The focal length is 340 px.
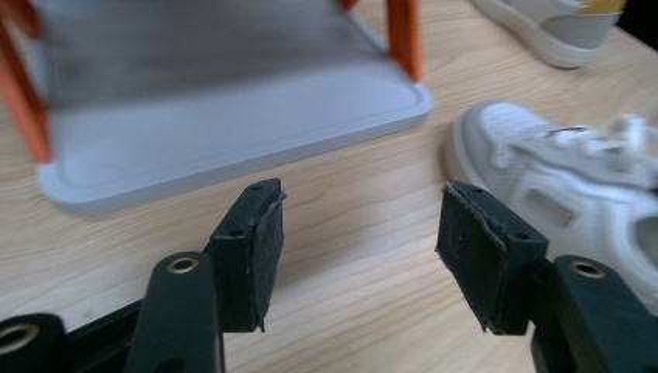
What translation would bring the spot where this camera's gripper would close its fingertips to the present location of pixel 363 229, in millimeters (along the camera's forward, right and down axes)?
(74, 10, 16)

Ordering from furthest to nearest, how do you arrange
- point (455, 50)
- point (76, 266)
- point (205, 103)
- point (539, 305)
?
point (455, 50) > point (205, 103) > point (76, 266) > point (539, 305)

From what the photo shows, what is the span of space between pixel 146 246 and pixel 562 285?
0.165 meters

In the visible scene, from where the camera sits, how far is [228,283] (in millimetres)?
75

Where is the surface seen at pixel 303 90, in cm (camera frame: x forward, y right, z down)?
(23.2, -1.8, -6.6)

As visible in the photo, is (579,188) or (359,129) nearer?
(579,188)

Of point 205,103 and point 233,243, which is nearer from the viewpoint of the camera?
point 233,243

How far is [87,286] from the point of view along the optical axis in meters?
0.146

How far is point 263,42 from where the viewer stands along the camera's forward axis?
0.845ft

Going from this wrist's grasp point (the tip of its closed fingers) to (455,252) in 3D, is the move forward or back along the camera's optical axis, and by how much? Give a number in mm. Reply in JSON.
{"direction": "back", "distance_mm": 19}

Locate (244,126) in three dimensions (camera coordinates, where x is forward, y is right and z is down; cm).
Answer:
(20.5, -5.1, -3.7)

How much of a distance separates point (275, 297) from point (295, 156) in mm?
84

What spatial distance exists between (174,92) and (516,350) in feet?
0.784

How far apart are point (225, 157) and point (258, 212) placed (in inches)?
4.38

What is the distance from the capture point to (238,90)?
0.729 feet

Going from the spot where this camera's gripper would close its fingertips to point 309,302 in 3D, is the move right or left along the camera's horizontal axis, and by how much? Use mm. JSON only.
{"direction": "left", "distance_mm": 19}

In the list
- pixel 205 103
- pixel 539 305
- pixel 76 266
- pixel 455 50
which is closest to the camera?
pixel 539 305

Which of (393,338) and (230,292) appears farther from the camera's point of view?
(393,338)

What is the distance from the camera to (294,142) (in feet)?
0.660

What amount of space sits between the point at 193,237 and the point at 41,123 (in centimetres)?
9.6

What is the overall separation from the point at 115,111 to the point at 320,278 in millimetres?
152

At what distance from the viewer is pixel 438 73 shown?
0.946ft

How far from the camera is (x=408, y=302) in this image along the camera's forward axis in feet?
0.548

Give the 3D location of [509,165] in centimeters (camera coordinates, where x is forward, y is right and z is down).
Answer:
(17.9, 9.6, -1.1)

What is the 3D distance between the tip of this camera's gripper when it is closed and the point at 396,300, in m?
0.076

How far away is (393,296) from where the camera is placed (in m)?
0.167

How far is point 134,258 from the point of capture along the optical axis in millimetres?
157
